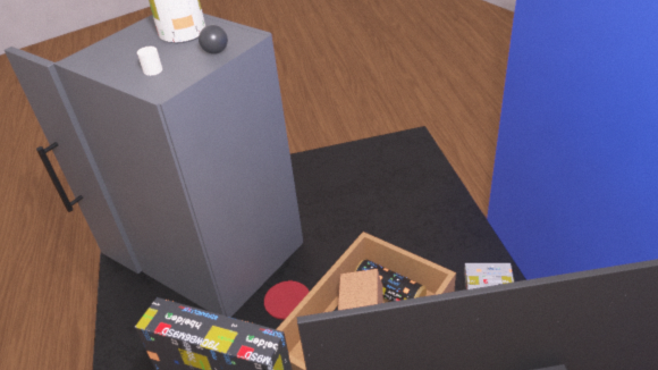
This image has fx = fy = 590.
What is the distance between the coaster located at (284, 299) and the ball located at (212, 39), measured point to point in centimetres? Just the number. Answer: 51.1
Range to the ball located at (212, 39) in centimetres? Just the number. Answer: 86.7
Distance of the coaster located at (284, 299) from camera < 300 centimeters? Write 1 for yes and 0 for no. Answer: 1
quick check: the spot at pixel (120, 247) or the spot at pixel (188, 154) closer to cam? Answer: spot at pixel (188, 154)
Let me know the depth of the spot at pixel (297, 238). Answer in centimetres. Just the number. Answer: 121.9
